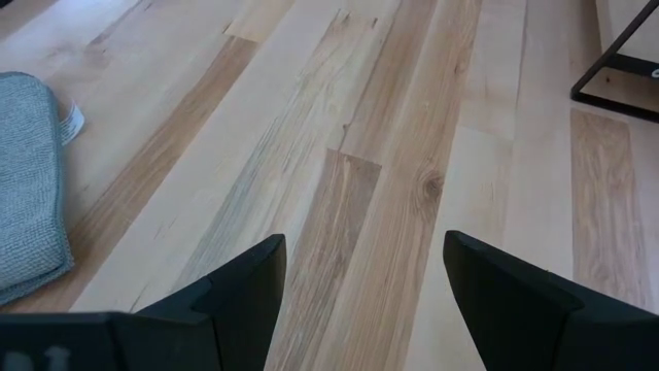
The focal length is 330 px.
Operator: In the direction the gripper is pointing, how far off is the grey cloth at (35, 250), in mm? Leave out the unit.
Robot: 52
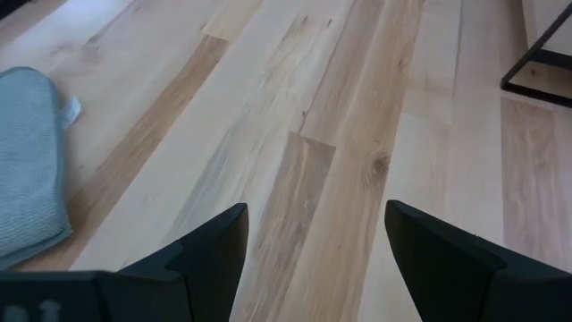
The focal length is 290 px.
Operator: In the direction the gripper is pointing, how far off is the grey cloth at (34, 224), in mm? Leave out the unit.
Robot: 52
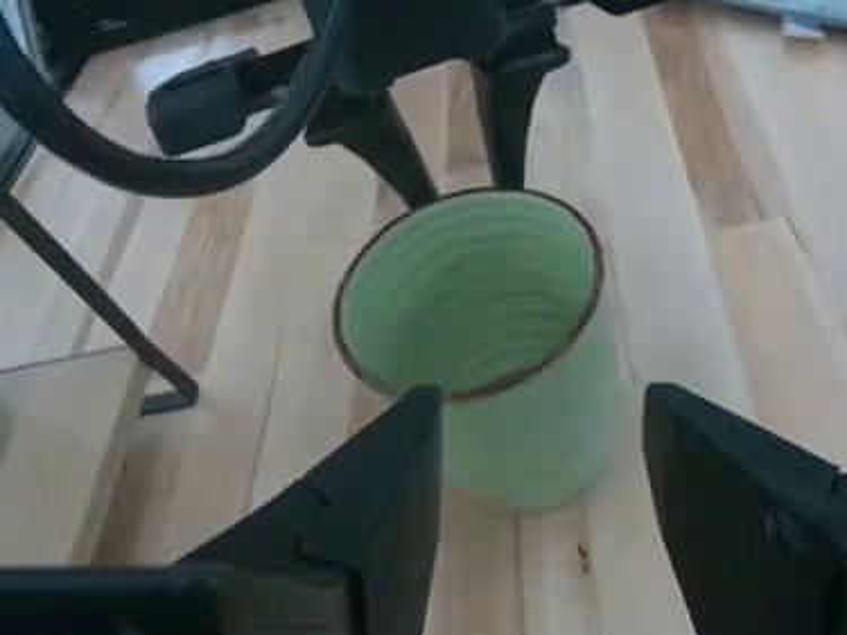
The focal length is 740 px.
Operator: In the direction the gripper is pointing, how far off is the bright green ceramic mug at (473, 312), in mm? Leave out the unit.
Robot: 171
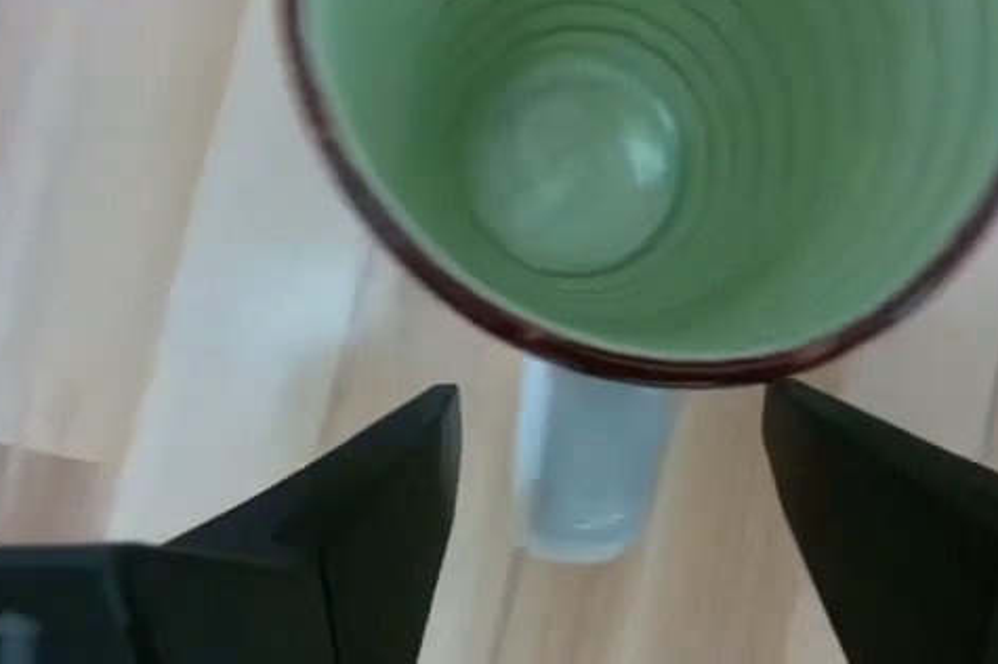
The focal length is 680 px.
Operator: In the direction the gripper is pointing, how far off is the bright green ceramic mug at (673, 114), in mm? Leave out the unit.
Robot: 71
